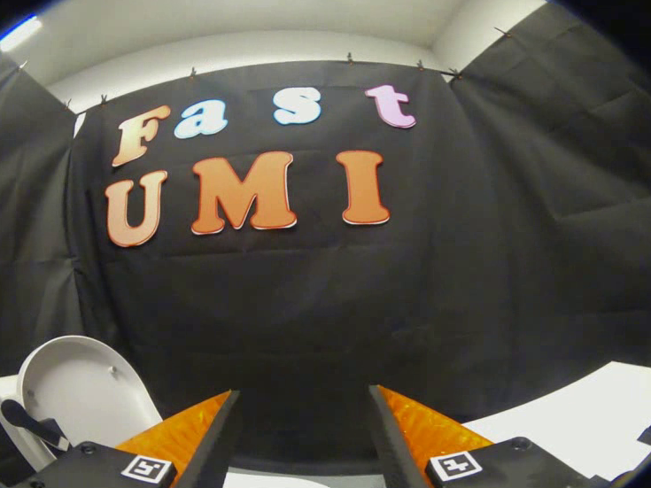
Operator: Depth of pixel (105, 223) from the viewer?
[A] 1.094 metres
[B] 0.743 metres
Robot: A
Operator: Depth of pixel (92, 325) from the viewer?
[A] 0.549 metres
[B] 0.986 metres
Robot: B
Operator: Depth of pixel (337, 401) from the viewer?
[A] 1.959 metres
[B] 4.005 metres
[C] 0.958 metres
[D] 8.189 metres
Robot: C
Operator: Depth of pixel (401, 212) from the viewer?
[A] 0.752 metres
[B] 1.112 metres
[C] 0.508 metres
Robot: B
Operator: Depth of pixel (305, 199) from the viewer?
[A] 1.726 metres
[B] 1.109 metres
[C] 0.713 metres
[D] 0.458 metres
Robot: B
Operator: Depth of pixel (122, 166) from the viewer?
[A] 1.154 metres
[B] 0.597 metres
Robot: A
